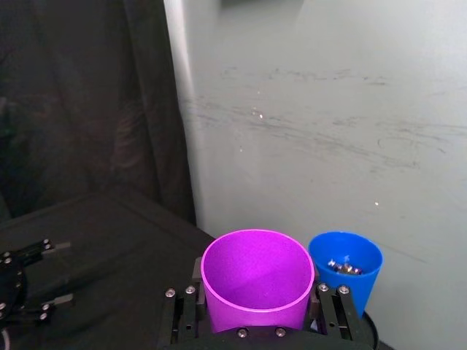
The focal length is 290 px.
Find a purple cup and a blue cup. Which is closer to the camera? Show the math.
Purple cup: pixel (258, 271), depth ≈ 16.6 cm
Blue cup: pixel (341, 247), depth ≈ 28.7 cm
Comparison: 16.6 < 28.7
Closer: purple cup
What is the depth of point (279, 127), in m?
0.714
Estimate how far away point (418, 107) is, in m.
0.474
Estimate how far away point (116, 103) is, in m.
0.775
